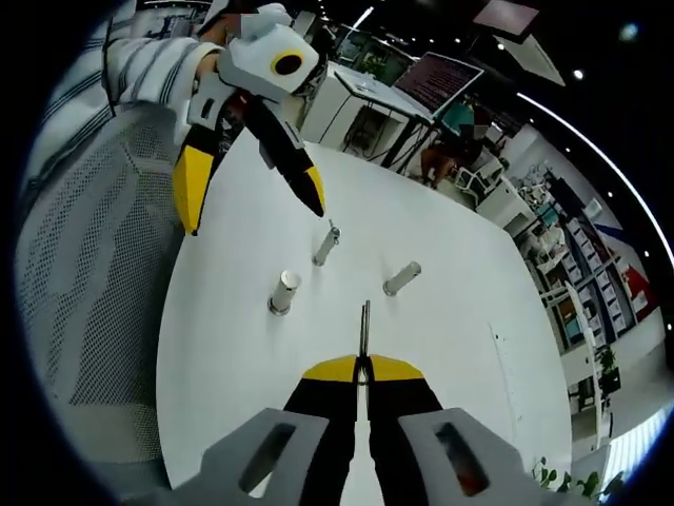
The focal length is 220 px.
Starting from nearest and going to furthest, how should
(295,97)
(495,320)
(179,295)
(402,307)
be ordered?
(179,295)
(402,307)
(495,320)
(295,97)

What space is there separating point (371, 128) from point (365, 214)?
7.158ft

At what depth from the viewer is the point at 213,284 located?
217mm

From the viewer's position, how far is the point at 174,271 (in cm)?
19.9

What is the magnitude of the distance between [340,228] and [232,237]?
0.172m

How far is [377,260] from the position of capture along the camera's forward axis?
358mm

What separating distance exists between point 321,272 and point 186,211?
0.216 meters

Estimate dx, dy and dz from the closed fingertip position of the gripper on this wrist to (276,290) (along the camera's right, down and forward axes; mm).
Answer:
(-78, -30, 87)

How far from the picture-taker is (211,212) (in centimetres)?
26.5

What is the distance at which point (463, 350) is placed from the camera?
1.084ft

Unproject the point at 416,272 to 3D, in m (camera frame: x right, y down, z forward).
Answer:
(0.086, 0.019, 0.284)

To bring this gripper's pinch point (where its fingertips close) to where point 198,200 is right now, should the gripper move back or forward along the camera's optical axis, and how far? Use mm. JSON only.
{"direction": "back", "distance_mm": 33}

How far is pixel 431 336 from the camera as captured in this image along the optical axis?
0.317 meters

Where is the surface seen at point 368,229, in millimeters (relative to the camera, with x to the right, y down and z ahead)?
(30, -51, 392)

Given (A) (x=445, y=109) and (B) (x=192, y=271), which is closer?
(B) (x=192, y=271)

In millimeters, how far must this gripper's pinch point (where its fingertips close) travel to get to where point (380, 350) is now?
155

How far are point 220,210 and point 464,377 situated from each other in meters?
0.460

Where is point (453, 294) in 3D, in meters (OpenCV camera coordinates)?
(0.201, 0.071, 0.403)

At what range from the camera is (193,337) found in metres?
0.174

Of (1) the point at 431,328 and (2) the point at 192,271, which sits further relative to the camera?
(1) the point at 431,328

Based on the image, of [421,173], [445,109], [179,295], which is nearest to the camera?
[179,295]

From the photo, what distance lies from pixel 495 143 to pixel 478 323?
593.0 cm

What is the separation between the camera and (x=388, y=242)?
39.6 centimetres

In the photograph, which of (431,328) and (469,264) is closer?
(431,328)

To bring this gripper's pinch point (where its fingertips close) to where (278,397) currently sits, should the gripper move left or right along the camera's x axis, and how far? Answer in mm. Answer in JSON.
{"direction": "left", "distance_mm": 76}

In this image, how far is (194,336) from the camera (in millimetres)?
175

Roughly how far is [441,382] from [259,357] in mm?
253
